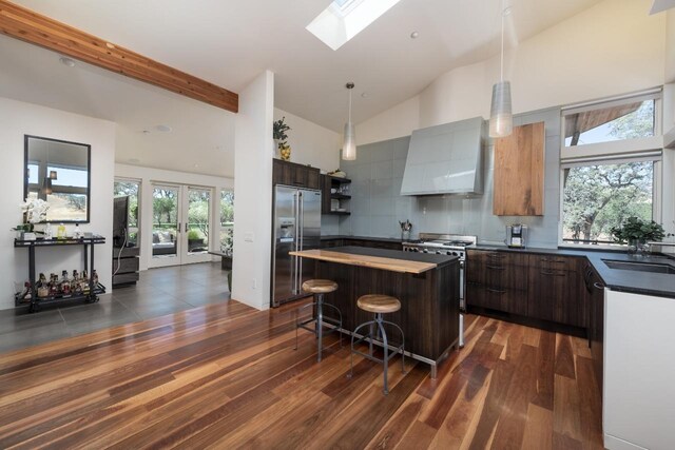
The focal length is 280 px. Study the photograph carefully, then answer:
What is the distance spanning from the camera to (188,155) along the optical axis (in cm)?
620

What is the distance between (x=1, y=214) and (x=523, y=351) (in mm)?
6384

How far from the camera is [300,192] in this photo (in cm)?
420

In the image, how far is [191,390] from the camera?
2.00m

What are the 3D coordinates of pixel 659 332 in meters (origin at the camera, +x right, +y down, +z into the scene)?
(1.60, 0.53, 1.37)

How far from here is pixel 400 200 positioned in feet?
16.6

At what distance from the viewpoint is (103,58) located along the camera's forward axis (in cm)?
284

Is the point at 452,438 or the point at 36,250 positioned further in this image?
the point at 36,250

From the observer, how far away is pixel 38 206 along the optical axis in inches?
147

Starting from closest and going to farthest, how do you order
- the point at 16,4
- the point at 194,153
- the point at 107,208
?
the point at 16,4, the point at 107,208, the point at 194,153

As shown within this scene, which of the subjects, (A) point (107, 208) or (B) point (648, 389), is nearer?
(B) point (648, 389)

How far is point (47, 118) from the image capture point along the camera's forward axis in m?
3.92

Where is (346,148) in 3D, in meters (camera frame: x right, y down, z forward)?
(0.10, -0.87, 3.13)

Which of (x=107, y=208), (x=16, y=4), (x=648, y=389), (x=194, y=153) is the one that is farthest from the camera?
(x=194, y=153)

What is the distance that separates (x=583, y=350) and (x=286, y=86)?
4.80 metres

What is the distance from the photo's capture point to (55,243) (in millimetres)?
3631

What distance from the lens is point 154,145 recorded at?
5566 millimetres

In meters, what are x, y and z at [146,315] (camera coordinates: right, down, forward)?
(-2.41, 1.14, 3.47)

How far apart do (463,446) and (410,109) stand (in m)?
4.87

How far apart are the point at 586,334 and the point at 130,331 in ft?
16.1

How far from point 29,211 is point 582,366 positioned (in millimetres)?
6547

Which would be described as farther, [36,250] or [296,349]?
[36,250]

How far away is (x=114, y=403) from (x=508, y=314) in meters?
4.04
